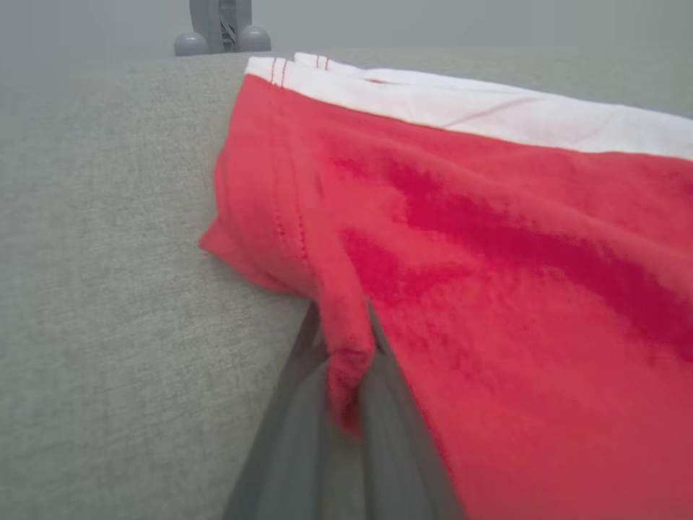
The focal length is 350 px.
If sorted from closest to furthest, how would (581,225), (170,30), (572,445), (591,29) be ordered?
(572,445) → (581,225) → (170,30) → (591,29)

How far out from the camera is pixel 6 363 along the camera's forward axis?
8.6 centimetres

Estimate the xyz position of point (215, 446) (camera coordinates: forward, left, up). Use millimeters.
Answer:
(84, 32, -46)

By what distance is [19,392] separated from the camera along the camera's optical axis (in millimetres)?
83

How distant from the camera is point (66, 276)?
0.334 ft

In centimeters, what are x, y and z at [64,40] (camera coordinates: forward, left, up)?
(36.2, 29.8, 23.3)

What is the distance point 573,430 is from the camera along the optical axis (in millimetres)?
87

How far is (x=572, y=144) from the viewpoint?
6.29 inches

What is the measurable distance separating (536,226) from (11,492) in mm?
159

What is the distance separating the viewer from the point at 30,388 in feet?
0.27

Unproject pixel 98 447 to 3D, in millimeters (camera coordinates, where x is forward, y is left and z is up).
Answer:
(79, 59, -45)

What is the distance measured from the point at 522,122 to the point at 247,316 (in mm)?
150

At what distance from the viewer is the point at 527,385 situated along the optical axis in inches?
3.69

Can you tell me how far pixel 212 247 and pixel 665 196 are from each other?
0.18m

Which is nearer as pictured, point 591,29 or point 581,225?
point 581,225

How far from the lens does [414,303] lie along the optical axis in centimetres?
10.4

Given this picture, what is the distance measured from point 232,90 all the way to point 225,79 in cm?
1.2

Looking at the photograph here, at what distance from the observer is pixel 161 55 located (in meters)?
0.41

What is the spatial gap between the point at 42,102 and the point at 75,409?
0.465 ft

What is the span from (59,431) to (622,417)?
14.4 centimetres

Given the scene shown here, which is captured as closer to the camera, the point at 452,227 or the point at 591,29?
the point at 452,227

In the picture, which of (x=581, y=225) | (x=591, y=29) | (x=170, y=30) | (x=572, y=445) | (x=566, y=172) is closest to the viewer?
(x=572, y=445)

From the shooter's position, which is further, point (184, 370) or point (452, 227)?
point (452, 227)
